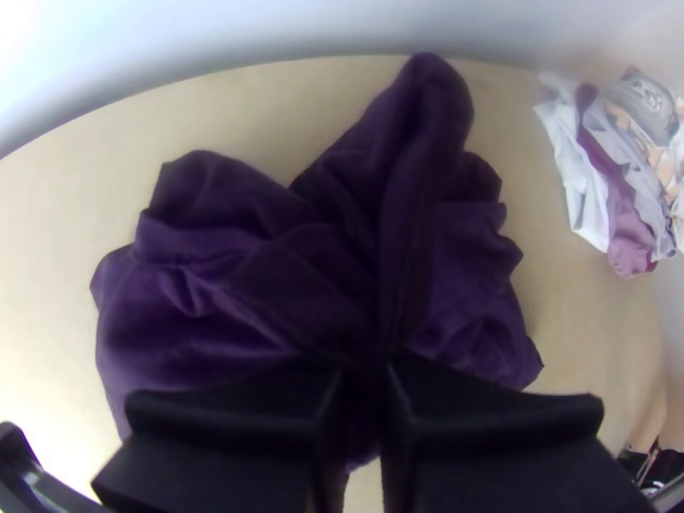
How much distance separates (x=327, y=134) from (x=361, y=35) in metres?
0.24

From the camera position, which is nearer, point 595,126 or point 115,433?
point 115,433

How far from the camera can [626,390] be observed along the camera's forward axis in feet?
1.09

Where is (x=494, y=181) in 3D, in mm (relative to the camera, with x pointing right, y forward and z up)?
(137, 268, 68)

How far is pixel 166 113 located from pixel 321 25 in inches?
9.72

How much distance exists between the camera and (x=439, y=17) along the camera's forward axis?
0.38 metres

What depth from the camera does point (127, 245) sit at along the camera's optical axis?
20.8cm

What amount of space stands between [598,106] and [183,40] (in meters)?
0.52

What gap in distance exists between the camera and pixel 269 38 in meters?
0.35

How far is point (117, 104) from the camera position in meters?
0.23

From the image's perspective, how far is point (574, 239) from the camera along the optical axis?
0.34 meters

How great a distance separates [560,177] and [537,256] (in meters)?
0.14

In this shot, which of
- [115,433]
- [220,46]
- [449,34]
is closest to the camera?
[115,433]

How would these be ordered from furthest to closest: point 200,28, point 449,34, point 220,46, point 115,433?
1. point 449,34
2. point 220,46
3. point 200,28
4. point 115,433

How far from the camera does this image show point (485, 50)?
0.48 m

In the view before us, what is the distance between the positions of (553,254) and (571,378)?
0.502 ft

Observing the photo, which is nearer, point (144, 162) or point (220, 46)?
point (144, 162)

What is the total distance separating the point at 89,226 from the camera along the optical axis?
20.3 centimetres

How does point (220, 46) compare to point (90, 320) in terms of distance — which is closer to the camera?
point (90, 320)

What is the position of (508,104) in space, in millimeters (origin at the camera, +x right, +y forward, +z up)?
(216, 358, 203)

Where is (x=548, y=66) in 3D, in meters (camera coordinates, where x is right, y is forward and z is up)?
(0.471, 0.556, 0.448)

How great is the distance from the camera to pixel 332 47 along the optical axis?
1.325 ft

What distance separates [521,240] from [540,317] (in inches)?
3.38
